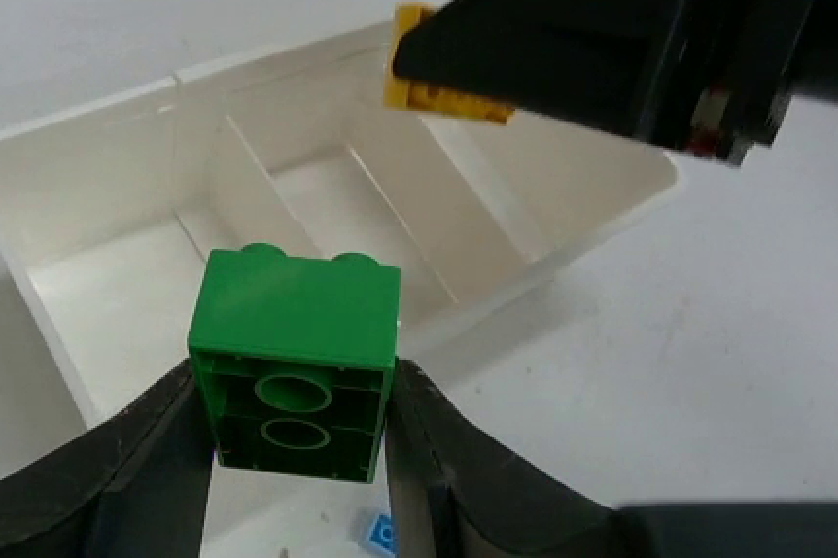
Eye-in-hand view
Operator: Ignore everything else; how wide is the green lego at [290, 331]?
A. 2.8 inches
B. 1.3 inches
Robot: B
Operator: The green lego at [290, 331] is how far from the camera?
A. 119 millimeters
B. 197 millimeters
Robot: A
